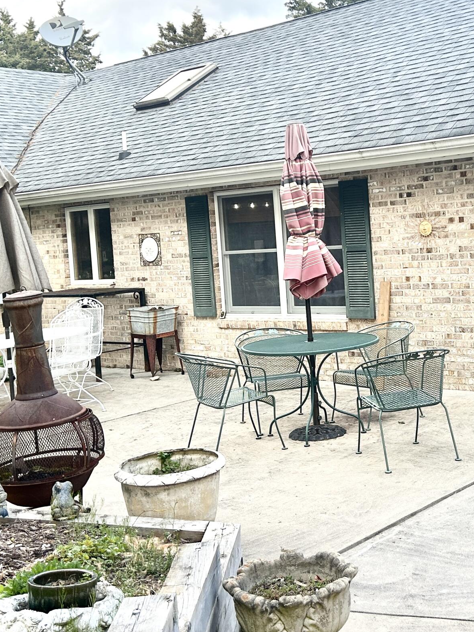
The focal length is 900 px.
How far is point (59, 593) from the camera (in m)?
2.77
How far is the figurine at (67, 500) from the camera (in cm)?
484.6
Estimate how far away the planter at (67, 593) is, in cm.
281.9
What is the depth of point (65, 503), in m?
4.78
